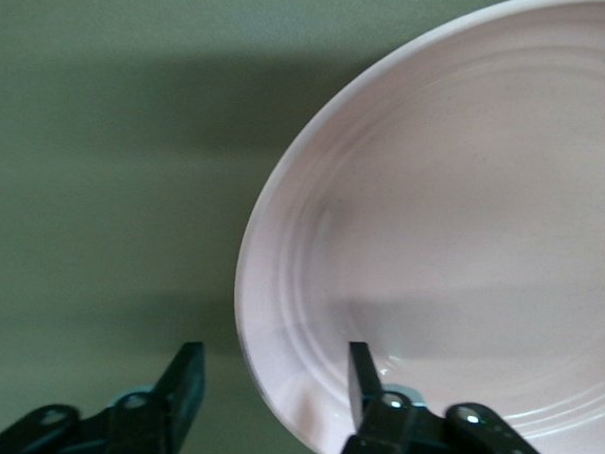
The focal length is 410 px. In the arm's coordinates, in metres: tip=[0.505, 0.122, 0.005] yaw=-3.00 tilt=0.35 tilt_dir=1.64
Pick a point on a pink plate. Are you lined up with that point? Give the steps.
Pink plate: pixel (454, 226)
Going straight down, the gripper lands at: (275, 362)
Gap right in the image ≈ 0.067 m
Gap up in the image ≈ 0.056 m
Image right, in the arm's axes = (cos(yaw), sin(yaw)) = (cos(-3.00), sin(-3.00)) = (-0.990, -0.141)
Image up, in the arm's axes = (-sin(yaw), cos(yaw)) = (0.141, -0.990)
Move = gap right * image right + gap up * image up = 0.067 * (-0.990, -0.141) + 0.056 * (0.141, -0.990) = (-0.058, -0.065) m
New position = tip + move = (0.505, 0.122) + (-0.058, -0.065) = (0.447, 0.057) m
Distance to move = sqrt((-0.058)^2 + (-0.065)^2) = 0.087 m
Lined up (within 0.02 m)? 0.087 >= 0.02, so no
